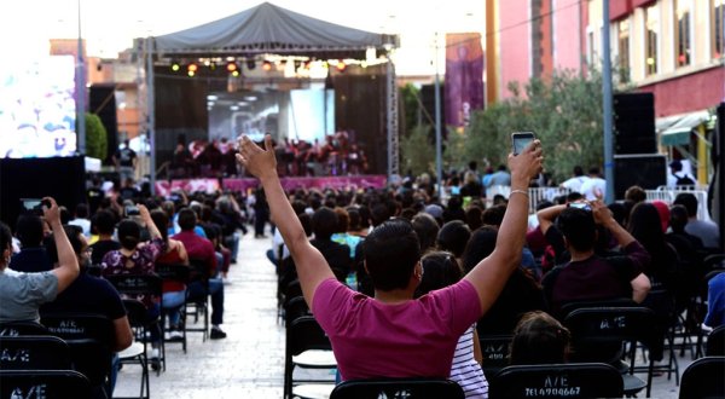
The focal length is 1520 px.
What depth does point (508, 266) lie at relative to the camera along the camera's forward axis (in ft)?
18.6

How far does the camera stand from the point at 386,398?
5.49 m

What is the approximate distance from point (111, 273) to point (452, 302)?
8.86 m

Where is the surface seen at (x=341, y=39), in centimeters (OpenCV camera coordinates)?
(-59, -444, 4212)

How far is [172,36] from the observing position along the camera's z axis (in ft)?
140

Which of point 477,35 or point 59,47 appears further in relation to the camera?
point 59,47

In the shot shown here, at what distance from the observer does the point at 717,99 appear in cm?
3697

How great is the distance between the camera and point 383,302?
223 inches

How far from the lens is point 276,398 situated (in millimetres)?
12453

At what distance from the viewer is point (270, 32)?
139 ft

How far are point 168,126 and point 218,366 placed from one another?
119 ft

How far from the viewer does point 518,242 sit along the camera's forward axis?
5.69 meters

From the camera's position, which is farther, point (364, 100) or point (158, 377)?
point (364, 100)

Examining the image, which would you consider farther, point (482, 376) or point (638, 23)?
point (638, 23)

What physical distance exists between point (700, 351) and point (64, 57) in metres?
23.2

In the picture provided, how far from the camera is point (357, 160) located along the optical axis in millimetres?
50656

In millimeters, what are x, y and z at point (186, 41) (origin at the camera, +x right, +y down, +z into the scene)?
(-4885, -4381, 42219)

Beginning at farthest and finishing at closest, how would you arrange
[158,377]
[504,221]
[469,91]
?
1. [469,91]
2. [158,377]
3. [504,221]

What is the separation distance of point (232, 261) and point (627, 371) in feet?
75.9

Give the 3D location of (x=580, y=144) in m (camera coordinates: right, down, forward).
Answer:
(5.06, -1.28, 35.25)

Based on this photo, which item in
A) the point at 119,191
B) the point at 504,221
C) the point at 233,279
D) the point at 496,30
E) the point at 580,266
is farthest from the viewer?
the point at 496,30

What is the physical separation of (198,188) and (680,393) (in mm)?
44062

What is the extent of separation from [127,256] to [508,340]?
659 cm
